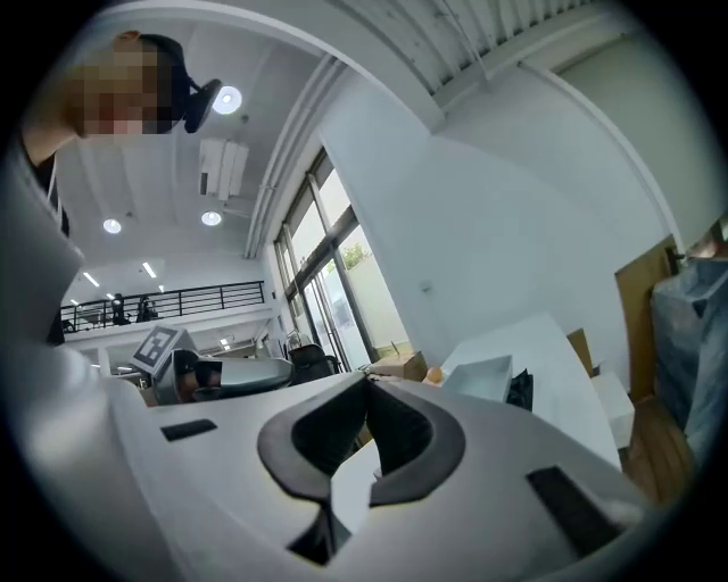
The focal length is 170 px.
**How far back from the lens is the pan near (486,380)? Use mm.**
365 mm

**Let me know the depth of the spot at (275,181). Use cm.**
341.0 cm

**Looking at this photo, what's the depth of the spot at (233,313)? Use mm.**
4503 mm

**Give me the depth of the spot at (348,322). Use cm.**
280.6 cm

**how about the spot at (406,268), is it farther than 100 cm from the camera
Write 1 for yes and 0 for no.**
1

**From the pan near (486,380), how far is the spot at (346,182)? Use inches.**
94.4 in

